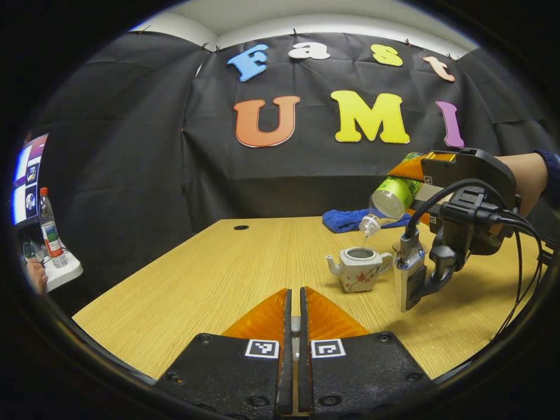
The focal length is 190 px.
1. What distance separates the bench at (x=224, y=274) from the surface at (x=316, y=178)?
508 mm
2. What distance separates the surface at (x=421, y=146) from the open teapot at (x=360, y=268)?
723 mm
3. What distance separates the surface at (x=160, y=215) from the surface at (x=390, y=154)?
936 mm
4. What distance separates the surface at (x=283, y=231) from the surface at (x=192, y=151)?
570 mm
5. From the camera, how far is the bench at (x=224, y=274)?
291 mm
